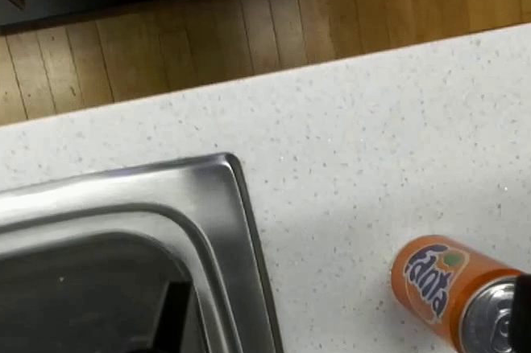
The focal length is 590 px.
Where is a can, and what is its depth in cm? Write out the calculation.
Location: (453, 285)
Edge pixels: (445, 339), (485, 255)
Span in pixels = √((485 − 445)² + (339 − 255)²) = 93 px
Physical span ≈ 5.3 cm
Depth = focal length × physical span ÷ span in pixels = 590 × 5.3 ÷ 93 = 33.6 cm
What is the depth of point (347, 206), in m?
0.395
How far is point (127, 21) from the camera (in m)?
1.178
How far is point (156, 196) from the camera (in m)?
0.378
